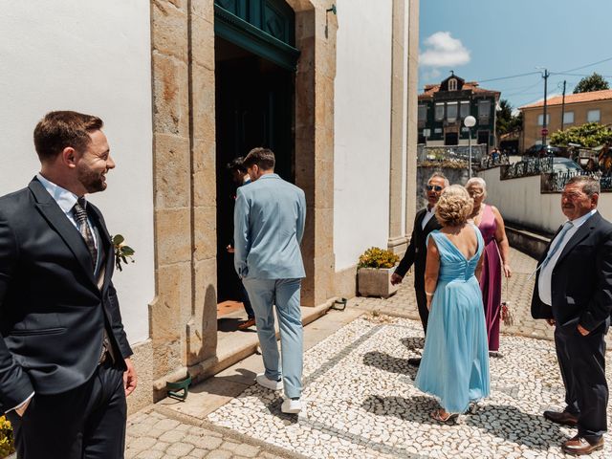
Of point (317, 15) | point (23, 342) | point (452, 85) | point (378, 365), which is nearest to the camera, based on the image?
point (23, 342)

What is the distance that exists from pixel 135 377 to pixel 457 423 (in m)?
2.50

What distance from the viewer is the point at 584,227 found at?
127 inches

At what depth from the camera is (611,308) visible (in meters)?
3.05

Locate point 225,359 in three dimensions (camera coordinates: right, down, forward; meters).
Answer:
(-0.78, 1.25, 4.61)

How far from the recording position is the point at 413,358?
4.92 m

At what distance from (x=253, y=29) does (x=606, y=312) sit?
4.34 m

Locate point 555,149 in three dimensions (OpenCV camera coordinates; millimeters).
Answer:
(16777, -5378, 32281)

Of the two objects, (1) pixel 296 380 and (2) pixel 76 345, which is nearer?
(2) pixel 76 345

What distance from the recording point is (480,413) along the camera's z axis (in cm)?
382

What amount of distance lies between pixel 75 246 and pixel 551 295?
312 cm

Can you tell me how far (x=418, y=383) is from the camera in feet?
12.1

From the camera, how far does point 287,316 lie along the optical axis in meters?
3.82

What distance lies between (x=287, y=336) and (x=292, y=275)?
0.48m

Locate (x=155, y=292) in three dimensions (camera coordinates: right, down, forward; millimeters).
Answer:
(-1222, 508, 3889)

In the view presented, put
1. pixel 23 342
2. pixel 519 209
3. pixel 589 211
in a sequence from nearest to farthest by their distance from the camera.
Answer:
pixel 23 342 → pixel 589 211 → pixel 519 209

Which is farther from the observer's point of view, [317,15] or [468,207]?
[317,15]

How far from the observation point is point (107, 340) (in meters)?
2.06

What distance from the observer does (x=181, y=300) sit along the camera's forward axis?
4.09 meters

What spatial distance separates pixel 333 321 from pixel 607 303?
3.77 metres

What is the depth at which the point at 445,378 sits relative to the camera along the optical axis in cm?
352

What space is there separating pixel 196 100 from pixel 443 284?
2541 mm

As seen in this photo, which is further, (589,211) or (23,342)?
(589,211)
